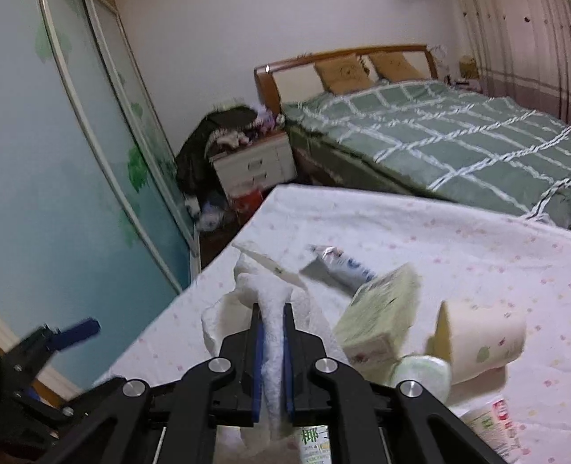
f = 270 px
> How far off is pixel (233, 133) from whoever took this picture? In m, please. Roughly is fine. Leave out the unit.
1.84
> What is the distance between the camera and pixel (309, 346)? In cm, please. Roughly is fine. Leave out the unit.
9
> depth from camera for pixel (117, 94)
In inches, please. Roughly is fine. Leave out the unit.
45
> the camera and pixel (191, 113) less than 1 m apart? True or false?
False.
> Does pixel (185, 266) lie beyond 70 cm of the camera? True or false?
True.
